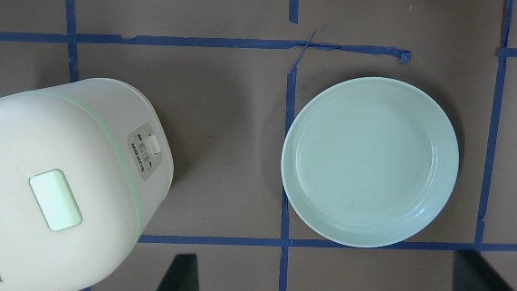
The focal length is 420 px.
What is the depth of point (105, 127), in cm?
33.0
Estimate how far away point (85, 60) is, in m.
0.47
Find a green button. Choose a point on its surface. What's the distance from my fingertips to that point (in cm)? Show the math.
Where the fingertips would meet: at (323, 263), depth ≈ 16.0 cm
Green button: at (51, 188), depth ≈ 30.3 cm
Forward = object depth − fingertip depth = 30.3 − 16.0 = 14.3 cm
Right of the fingertips ≈ -18.8 cm
Down from the fingertips ≈ 0.0 cm
Straight-line distance = √(forward² + right² + down²) = √(14.3² + (-18.8)² + 0.0²) = 23.6 cm
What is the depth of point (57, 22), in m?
0.46
